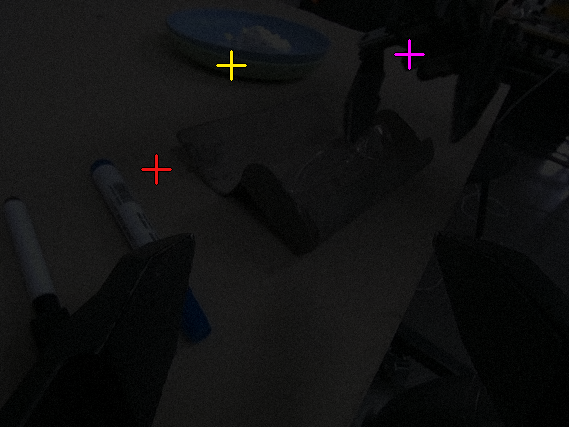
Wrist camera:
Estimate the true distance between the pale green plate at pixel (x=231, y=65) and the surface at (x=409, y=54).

15.3cm.

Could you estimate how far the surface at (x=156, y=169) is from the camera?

18.6cm.

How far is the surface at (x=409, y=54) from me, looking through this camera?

21.1cm.

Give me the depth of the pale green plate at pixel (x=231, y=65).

29.9cm.

